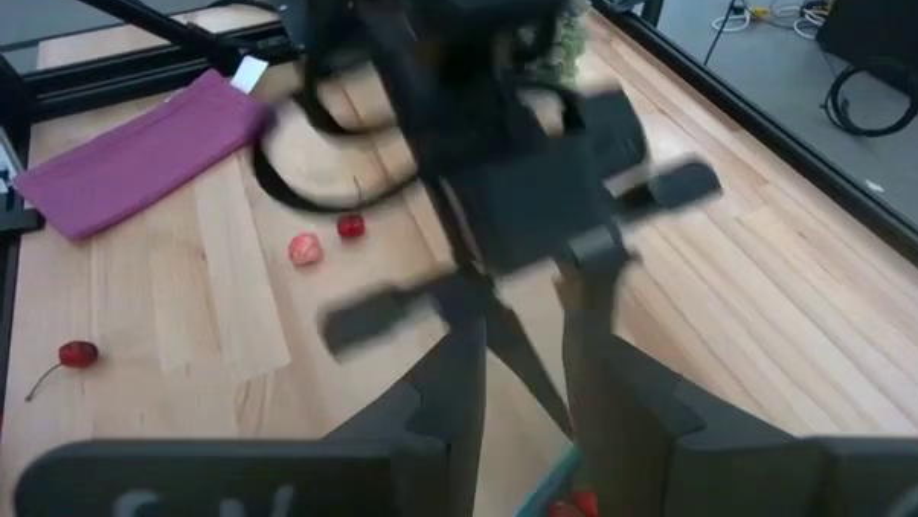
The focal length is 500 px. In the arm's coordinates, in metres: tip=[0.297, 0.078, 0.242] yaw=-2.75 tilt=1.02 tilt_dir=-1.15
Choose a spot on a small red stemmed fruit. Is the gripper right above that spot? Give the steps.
Small red stemmed fruit: at (80, 351)
Where the gripper would land: below the picture
Offset right in the picture ~ -0.321 m
Offset up in the picture ~ 0.108 m
Picture right, in the arm's axes = (cos(yaw), sin(yaw)) = (cos(-2.75), sin(-2.75)) = (-0.924, -0.382)
Picture up, in the arm's axes = (-sin(yaw), cos(yaw)) = (0.382, -0.924)
Move = offset right * picture right + offset up * picture up = -0.321 * (-0.924, -0.382) + 0.108 * (0.382, -0.924) = (0.338, 0.023) m
Target = tip + move = (0.297, 0.078) + (0.338, 0.023) = (0.635, 0.101) m
Length of the move = sqrt(0.338**2 + 0.023**2) = 0.339 m
Lined up (within 0.02 m)? 0.339 >= 0.02, so no
